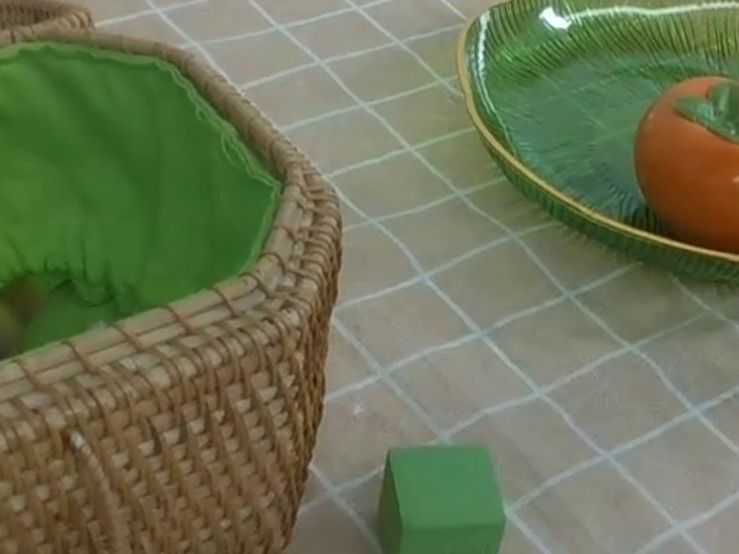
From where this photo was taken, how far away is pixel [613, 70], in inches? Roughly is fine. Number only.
29
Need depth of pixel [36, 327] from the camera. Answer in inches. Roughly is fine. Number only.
20
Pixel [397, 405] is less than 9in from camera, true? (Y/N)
N
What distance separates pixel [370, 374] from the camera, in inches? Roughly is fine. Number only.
22
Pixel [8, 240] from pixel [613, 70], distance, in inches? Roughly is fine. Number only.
14
